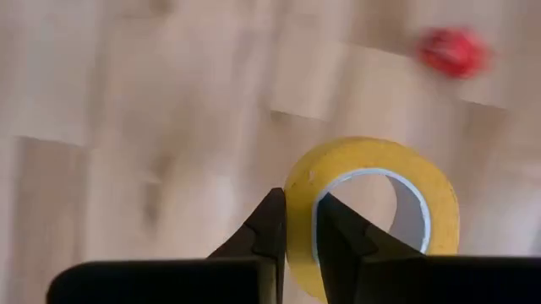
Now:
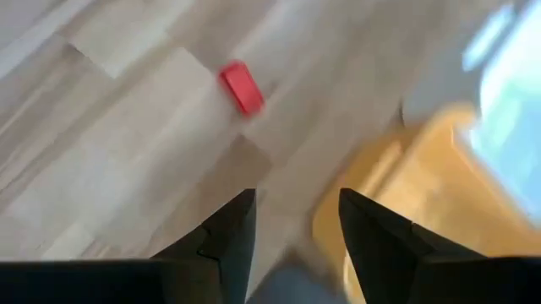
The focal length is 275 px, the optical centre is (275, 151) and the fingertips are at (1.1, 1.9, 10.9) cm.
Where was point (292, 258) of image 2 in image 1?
out of view
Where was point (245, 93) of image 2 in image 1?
[463, 55]
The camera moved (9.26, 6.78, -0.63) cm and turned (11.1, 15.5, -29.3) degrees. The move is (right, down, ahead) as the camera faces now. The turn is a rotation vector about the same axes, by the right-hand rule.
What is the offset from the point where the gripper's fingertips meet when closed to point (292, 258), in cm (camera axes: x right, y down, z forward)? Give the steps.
Same point in image 1: out of view, so can't triangulate
Depth by eye ≈ 23.1 cm
Right of the camera = (x - centre x) × depth / focal length = (292 - 275) × 23.1 / 275 = 1.4 cm
Down from the camera = (y - centre y) × depth / focal length = (258 - 151) × 23.1 / 275 = 9.0 cm
Offset = (right, down, depth) - fingertips = (1.4, 9.0, 23.1) - (1.1, 1.9, 10.9) = (0.3, 7.1, 12.2) cm
Between the fingers? no
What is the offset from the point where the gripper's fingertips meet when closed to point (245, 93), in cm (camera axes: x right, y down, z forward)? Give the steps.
Same point in image 1: (463, 55)
Lens distortion: small
Corrected for the turn = (463, 55) rotated by (-11.1, -15.5, 29.3) degrees = (376, 189)
Shift in x = 376 - 245 = 131 px
Pixels from centre = 376 - 275 = 101 px
Depth = (focal length × move right - pixels from centre × move ahead) / shift = (275 × 9.26 - 101 × (-0.63)) / 131 = (2546.5 - (-63.63)) / 131 = 2610.13 / 131 = 19.9 cm
Right of the camera = (x - centre x) × depth / focal length = (245 - 275) × 19.9 / 275 = -2.2 cm
Down from the camera = (y - centre y) × depth / focal length = (93 - 151) × 19.9 / 275 = -4.2 cm
Offset = (right, down, depth) - fingertips = (-2.2, -4.2, 19.9) - (1.1, 1.9, 10.9) = (-3.3, -6.1, 9.0) cm
Between the fingers? no
